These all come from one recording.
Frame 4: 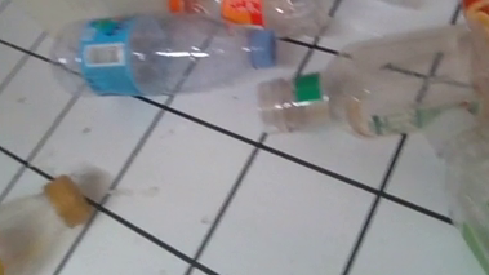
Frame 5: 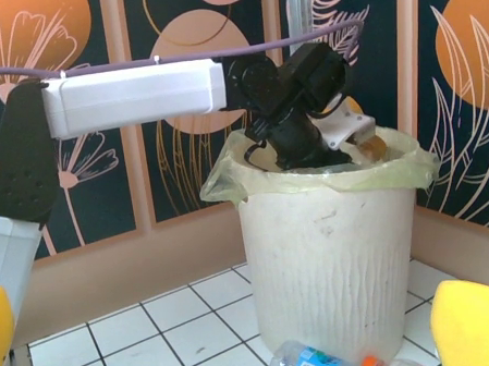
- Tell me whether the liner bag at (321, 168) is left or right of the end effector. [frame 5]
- Right
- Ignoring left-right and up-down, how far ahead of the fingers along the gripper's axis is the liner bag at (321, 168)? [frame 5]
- 37.3 cm
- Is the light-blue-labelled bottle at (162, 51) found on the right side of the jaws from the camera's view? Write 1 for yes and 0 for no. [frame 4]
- 0
